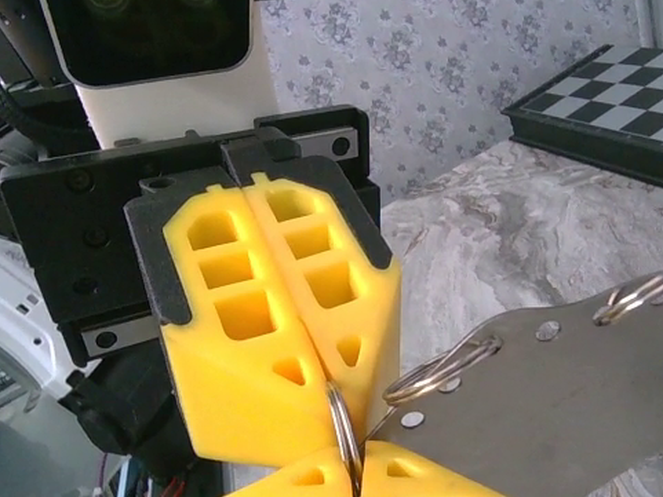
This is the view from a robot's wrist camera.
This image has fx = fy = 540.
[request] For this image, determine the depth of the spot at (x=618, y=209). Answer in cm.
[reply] Around 51.8 cm.
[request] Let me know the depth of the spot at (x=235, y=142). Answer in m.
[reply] Close to 0.143 m.
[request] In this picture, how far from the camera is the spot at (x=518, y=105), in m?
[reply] It's 0.694 m away.
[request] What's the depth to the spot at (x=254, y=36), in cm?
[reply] Around 13.8 cm.
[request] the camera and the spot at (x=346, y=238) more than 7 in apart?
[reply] no
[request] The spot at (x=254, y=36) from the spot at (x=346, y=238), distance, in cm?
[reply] Somewhere around 5.9 cm.
